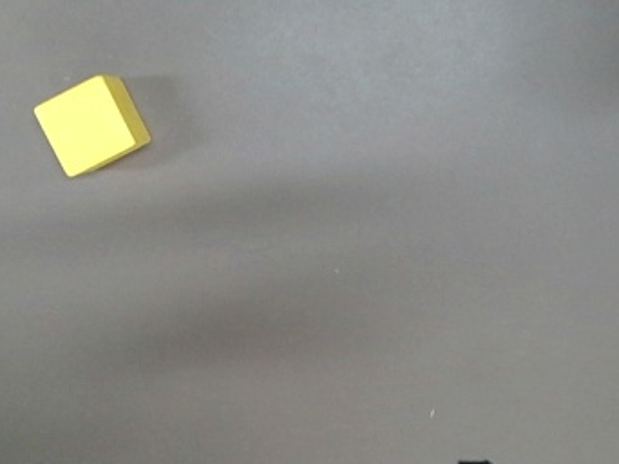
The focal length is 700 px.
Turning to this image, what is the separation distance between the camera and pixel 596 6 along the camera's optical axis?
464 millimetres

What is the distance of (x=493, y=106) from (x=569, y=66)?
5.7cm

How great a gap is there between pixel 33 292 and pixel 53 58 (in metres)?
0.168

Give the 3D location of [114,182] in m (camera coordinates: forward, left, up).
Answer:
(0.490, 0.137, 0.035)

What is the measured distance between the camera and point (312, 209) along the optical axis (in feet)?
1.613

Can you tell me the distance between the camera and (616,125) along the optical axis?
47.8 centimetres

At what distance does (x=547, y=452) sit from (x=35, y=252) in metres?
0.403

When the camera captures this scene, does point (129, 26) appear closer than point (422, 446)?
Yes

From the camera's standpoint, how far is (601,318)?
50.4cm

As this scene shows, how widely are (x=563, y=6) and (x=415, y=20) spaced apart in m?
0.099

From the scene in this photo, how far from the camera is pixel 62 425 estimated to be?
524mm

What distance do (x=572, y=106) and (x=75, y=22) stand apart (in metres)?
0.343

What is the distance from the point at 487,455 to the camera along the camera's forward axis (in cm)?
52.5

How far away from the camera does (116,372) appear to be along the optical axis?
1.693 feet

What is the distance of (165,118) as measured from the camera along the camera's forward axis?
481mm

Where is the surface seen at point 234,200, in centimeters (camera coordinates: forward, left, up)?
(49.1, 5.3, 2.2)

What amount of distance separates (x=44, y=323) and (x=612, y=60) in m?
0.439

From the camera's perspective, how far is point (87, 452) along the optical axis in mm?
528

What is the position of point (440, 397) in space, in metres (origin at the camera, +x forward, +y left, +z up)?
(0.517, -0.096, -0.121)

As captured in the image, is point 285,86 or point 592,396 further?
point 592,396
